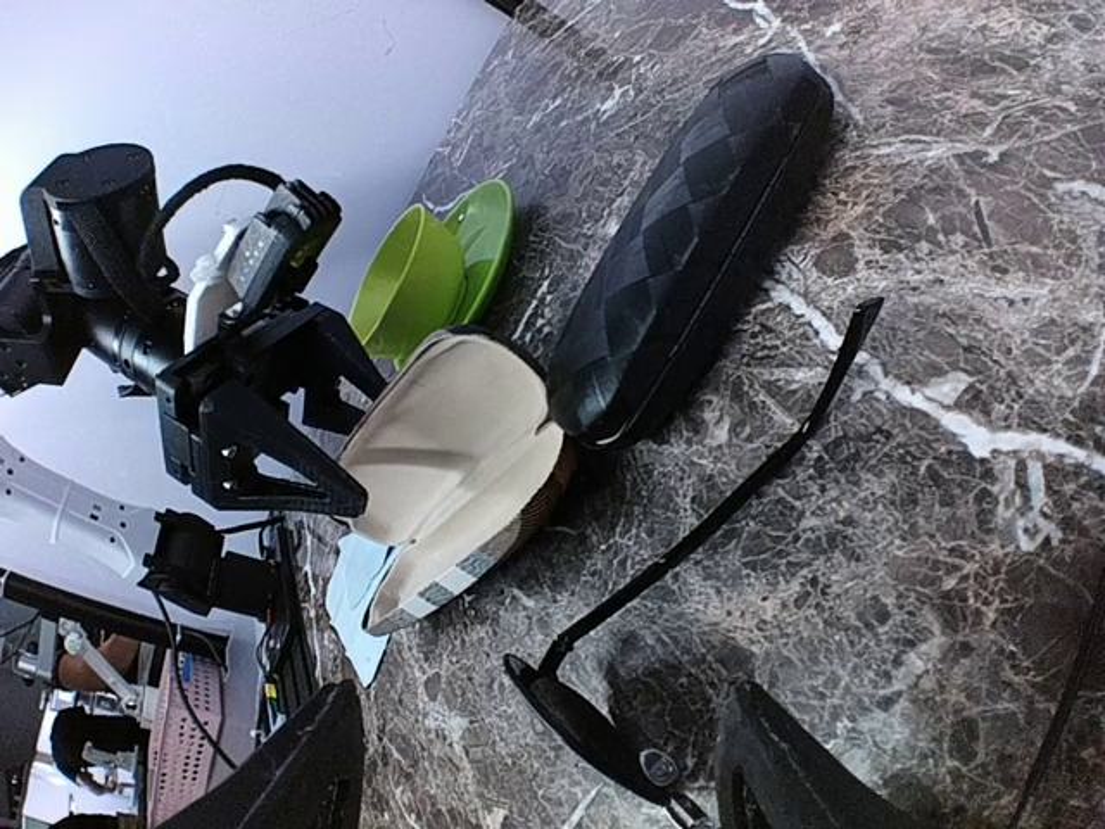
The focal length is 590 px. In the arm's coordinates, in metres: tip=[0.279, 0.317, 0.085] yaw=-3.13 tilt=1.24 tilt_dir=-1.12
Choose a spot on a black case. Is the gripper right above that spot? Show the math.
Black case: pixel (684, 263)
Going straight down, the gripper lands at: (770, 714)
Offset right in the image ≈ 0.019 m, ignoring height (the point only appears left of the landing spot because of the viewpoint)
Offset up in the image ≈ 0.125 m
Image right, in the arm's axes = (cos(yaw), sin(yaw)) = (cos(-3.13), sin(-3.13)) = (-1.000, -0.012)
Image up, in the arm's axes = (-sin(yaw), cos(yaw)) = (0.012, -1.000)
Move = offset right * image right + offset up * image up = 0.019 * (-1.000, -0.012) + 0.125 * (0.012, -1.000) = (-0.017, -0.125) m
Goal = tip + move = (0.279, 0.317) + (-0.017, -0.125) = (0.262, 0.192) m
Distance to move = sqrt((-0.017)^2 + (-0.125)^2) = 0.126 m
Lined up (within 0.02 m)? 0.126 >= 0.02, so no
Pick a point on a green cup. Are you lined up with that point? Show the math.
Green cup: pixel (411, 289)
Going straight down, the gripper lands at: (770, 714)
Offset right in the image ≈ -0.158 m
Offset up in the image ≈ 0.249 m
Image right, in the arm's axes = (cos(yaw), sin(yaw)) = (cos(-3.13), sin(-3.13)) = (-1.000, -0.012)
Image up, in the arm's axes = (-sin(yaw), cos(yaw)) = (0.012, -1.000)
Move = offset right * image right + offset up * image up = -0.158 * (-1.000, -0.012) + 0.249 * (0.012, -1.000) = (0.161, -0.247) m
Goal = tip + move = (0.279, 0.317) + (0.161, -0.247) = (0.440, 0.070) m
Distance to move = sqrt(0.161^2 + (-0.247)^2) = 0.295 m
Lined up (within 0.02 m)? 0.295 >= 0.02, so no
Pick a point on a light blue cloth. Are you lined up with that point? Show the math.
Light blue cloth: pixel (366, 560)
Going straight down, the gripper lands at: (770, 714)
Offset right in the image ≈ -0.286 m
Offset up in the image ≈ 0.123 m
Image right, in the arm's axes = (cos(yaw), sin(yaw)) = (cos(-3.13), sin(-3.13)) = (-1.000, -0.012)
Image up, in the arm's axes = (-sin(yaw), cos(yaw)) = (0.012, -1.000)
Move = offset right * image right + offset up * image up = -0.286 * (-1.000, -0.012) + 0.123 * (0.012, -1.000) = (0.287, -0.120) m
Goal = tip + move = (0.279, 0.317) + (0.287, -0.120) = (0.566, 0.197) m
Distance to move = sqrt(0.287^2 + (-0.120)^2) = 0.311 m
Lined up (within 0.02 m)? 0.311 >= 0.02, so no
